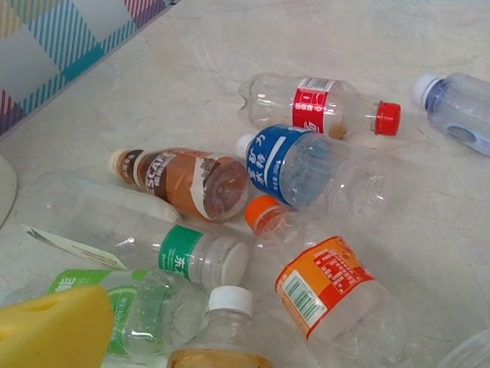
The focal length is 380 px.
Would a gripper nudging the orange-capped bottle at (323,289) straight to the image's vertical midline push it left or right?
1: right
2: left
2: left
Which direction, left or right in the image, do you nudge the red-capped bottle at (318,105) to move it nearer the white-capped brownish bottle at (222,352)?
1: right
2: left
2: left
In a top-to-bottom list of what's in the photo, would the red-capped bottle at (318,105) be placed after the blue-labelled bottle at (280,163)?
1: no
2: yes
1: no
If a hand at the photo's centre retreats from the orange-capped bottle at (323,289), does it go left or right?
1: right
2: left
2: left
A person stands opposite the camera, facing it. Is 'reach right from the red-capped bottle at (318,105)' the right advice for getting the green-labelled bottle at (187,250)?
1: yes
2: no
1: yes
